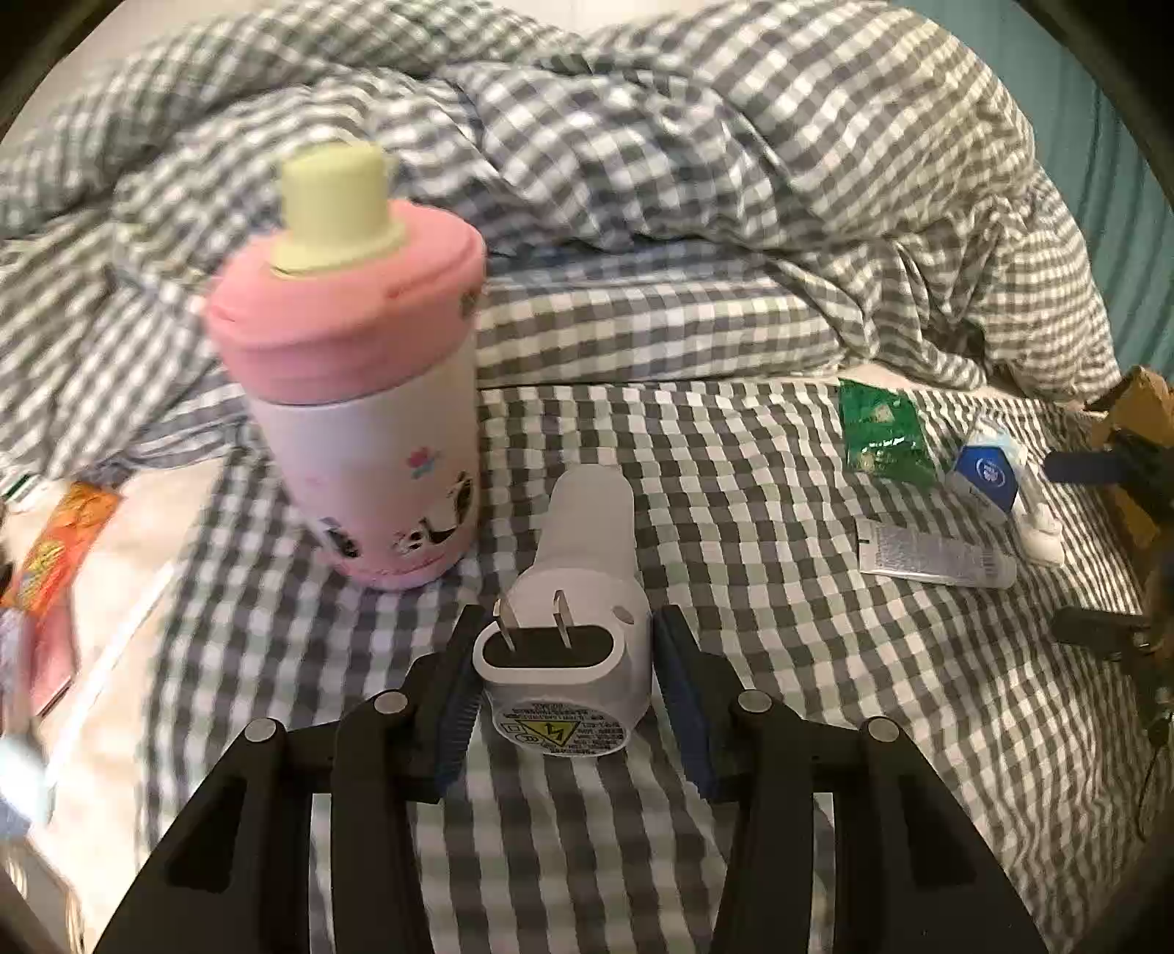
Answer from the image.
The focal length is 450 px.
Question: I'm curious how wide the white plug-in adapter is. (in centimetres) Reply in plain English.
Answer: My estimate is 4.0cm.

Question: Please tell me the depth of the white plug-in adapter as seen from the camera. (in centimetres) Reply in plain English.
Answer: Looks like 11.2cm.

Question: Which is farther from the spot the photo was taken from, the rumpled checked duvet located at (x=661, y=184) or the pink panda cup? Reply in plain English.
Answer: The rumpled checked duvet is further.

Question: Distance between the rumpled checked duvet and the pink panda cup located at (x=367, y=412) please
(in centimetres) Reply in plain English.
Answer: Estimated: 16.2cm.

